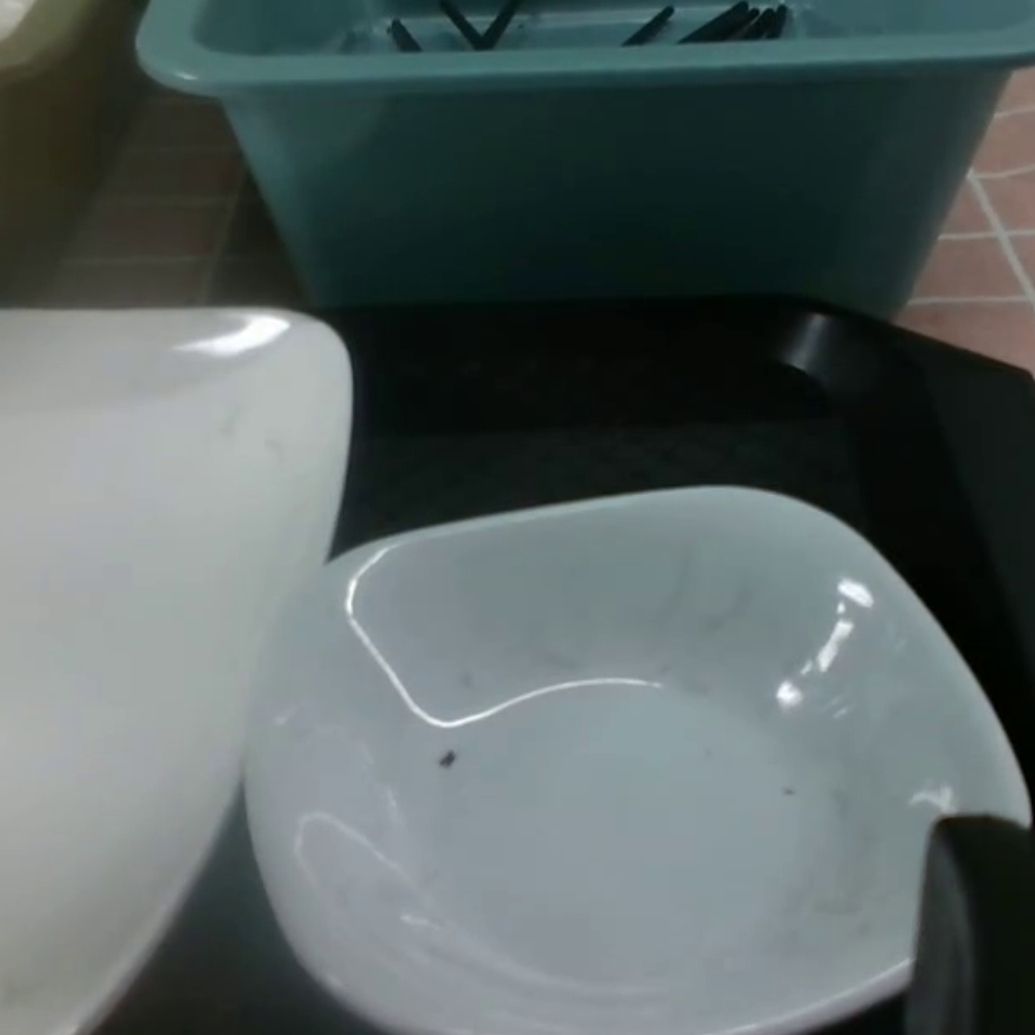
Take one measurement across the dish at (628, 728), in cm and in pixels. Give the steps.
Real span ~ 13.0 cm
Edge pixels: (254, 841), (998, 726)
Span in pixels = sqrt((998 - 254)**2 + (841 - 726)**2) = 753 px
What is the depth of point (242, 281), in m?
0.46
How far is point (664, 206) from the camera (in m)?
0.39
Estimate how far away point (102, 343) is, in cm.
39.9
